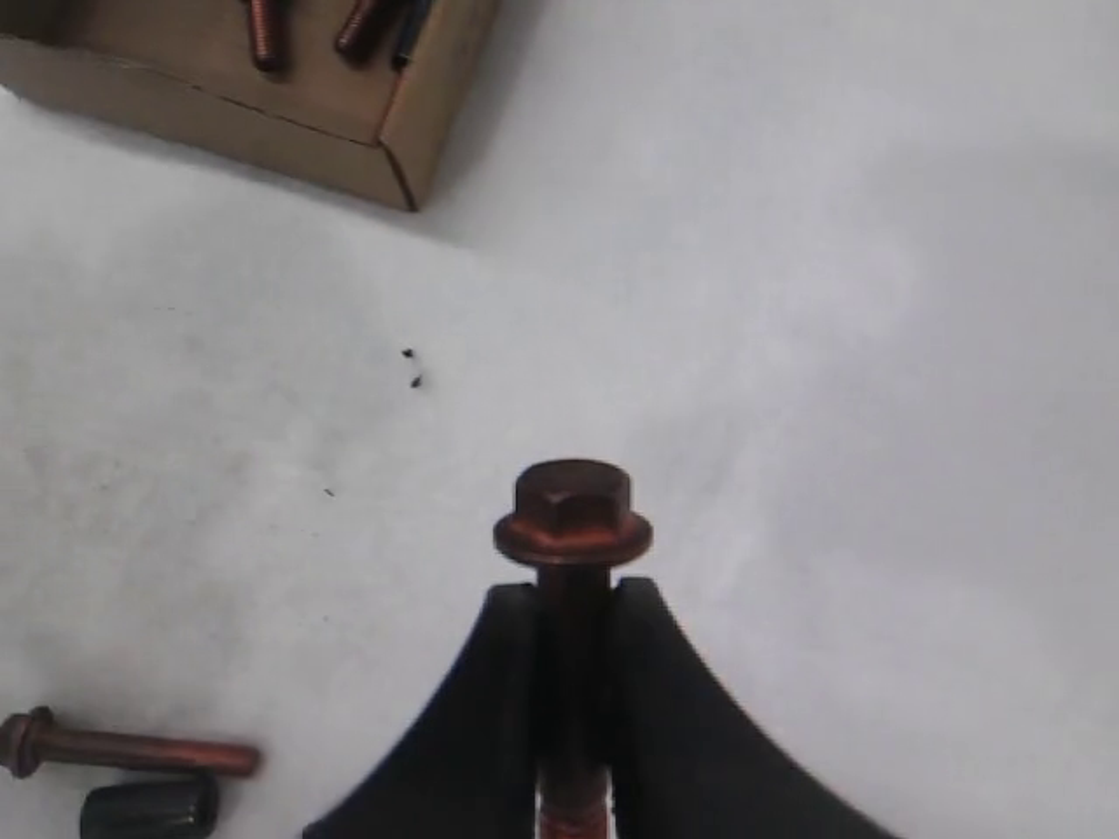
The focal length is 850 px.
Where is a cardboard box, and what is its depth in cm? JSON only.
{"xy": [210, 114], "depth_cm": 25.5}
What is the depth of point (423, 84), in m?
0.251
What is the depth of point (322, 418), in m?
0.278
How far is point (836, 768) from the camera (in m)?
0.263
